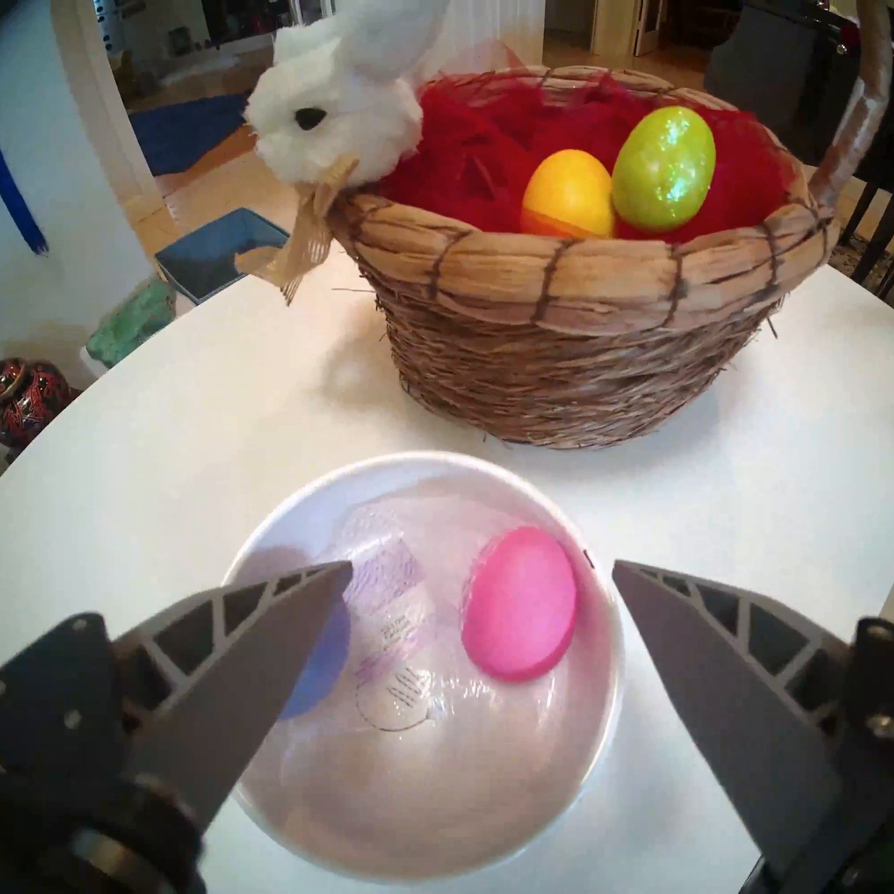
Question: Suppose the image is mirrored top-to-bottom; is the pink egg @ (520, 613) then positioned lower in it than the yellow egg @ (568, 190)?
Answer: no

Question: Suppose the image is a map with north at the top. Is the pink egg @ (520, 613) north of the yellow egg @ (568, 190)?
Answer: no

